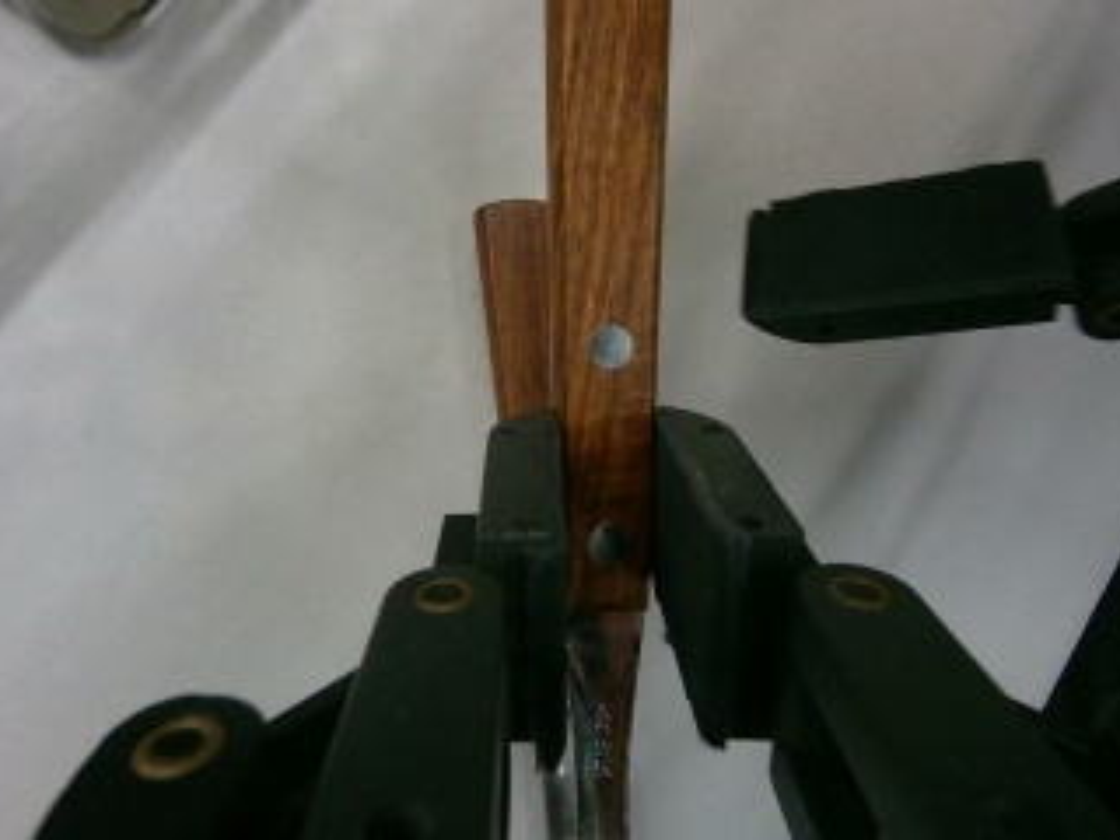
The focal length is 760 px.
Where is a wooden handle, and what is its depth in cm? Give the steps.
Pixel: (596, 400)
Opposite edges: (554, 306), (656, 306)
Size in the image = 656 − 554 = 102 px
Actual size ≈ 1.1 cm
Distance from the camera = focal length × actual size ÷ size in the image = 760 × 1.1 ÷ 102 = 8.2 cm
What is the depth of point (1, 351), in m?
0.15
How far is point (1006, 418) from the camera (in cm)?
16.3
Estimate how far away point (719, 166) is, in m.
0.17
